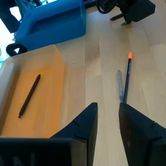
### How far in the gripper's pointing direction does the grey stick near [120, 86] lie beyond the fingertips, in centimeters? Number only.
24.5

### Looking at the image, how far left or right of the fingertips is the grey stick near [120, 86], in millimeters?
50 to the right

